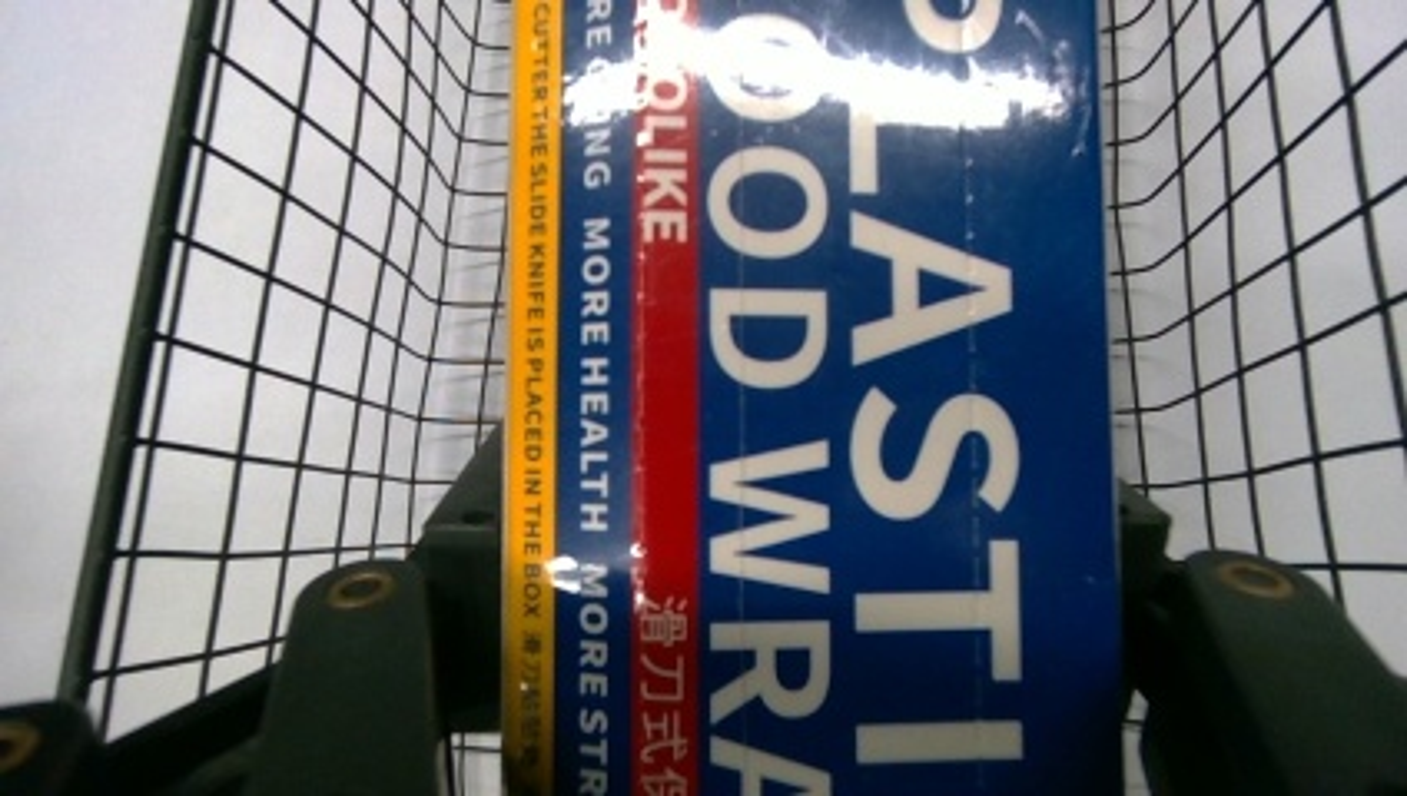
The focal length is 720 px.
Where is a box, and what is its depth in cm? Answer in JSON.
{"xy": [814, 578], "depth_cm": 5.4}
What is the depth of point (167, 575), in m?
0.165
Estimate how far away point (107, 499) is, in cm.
8.2
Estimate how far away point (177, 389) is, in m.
0.175
